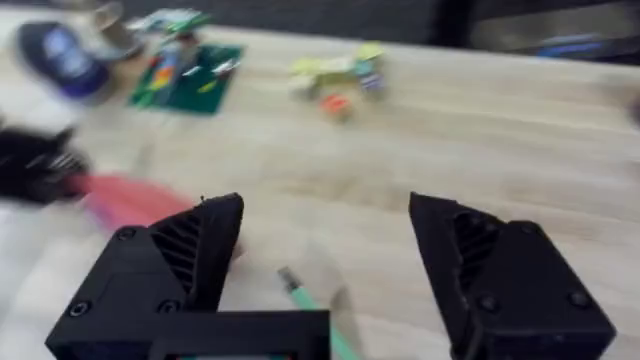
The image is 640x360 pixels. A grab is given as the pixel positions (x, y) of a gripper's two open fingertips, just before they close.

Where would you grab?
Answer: [[318, 115], [356, 111]]

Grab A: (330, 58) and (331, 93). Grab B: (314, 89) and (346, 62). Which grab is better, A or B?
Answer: A

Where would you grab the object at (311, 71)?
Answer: [[291, 91], [322, 89]]

